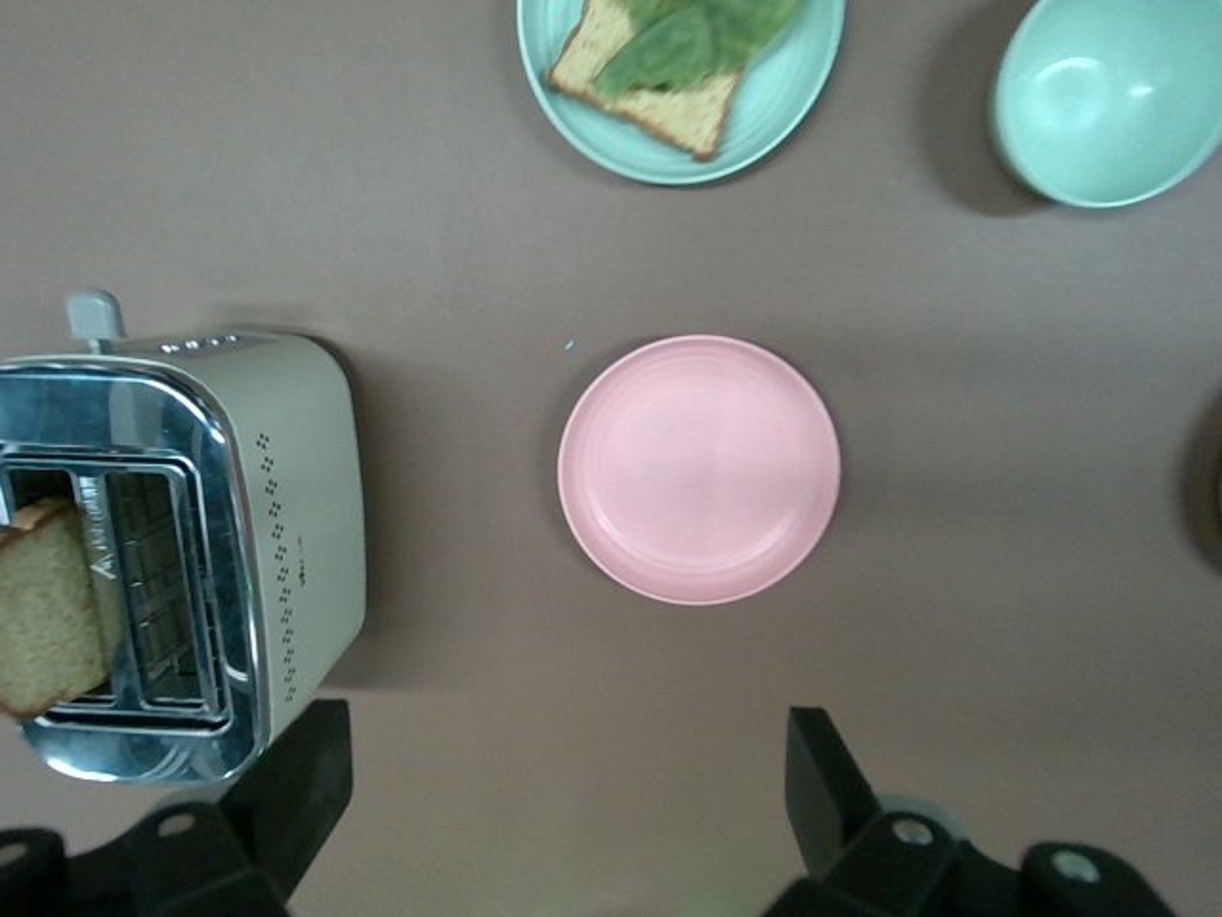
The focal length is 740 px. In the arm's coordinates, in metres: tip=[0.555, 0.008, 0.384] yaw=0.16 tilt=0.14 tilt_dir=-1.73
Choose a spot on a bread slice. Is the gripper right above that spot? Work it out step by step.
Bread slice: at (52, 654)
Spot straight below the gripper: (627, 433)
Offset right in the picture ≈ -0.300 m
Offset up in the picture ≈ -0.080 m
Picture right, in the arm's axes = (cos(yaw), sin(yaw)) = (cos(0.16), sin(0.16)) = (0.987, 0.159)
Picture up, in the arm's axes = (-sin(yaw), cos(yaw)) = (-0.159, 0.987)
Move = offset right × picture right + offset up × picture up = -0.300 × (0.987, 0.159) + (-0.080) × (-0.159, 0.987) = (-0.283, -0.127) m
Target = tip + move = (0.555, 0.008) + (-0.283, -0.127) = (0.272, -0.119) m
Distance to move = √((-0.283)² + (-0.127)²) = 0.310 m
Lined up (within 0.02 m)? 0.310 ≥ 0.02, so no
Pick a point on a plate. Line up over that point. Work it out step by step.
Plate: at (697, 472)
Spot straight below the gripper: (627, 433)
Offset right in the picture ≈ 0.052 m
Offset up in the picture ≈ -0.030 m
Picture right, in the arm's axes = (cos(yaw), sin(yaw)) = (cos(0.16), sin(0.16)) = (0.987, 0.159)
Picture up, in the arm's axes = (-sin(yaw), cos(yaw)) = (-0.159, 0.987)
Move = offset right × picture right + offset up × picture up = 0.052 × (0.987, 0.159) + (-0.030) × (-0.159, 0.987) = (0.056, -0.021) m
Target = tip + move = (0.555, 0.008) + (0.056, -0.021) = (0.611, -0.013) m
Distance to move = √(0.056² + (-0.021)²) = 0.060 m
Lined up before the move (within 0.02 m)? 0.060 ≥ 0.02, so no
